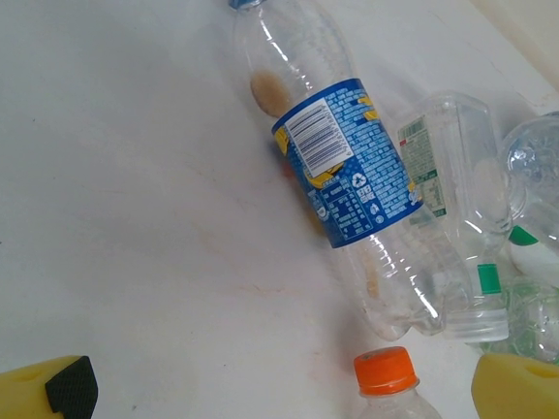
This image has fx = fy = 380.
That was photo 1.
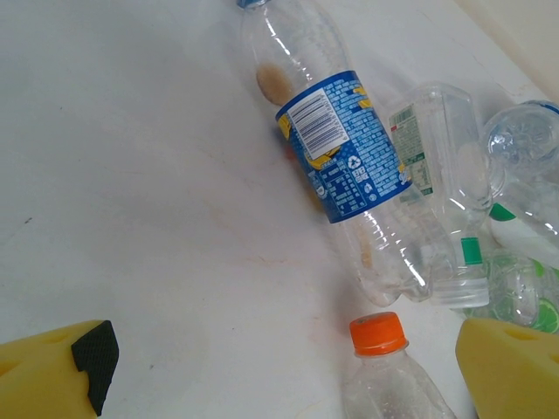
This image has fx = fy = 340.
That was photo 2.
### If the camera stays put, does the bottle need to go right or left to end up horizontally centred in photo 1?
left

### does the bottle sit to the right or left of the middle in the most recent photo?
right

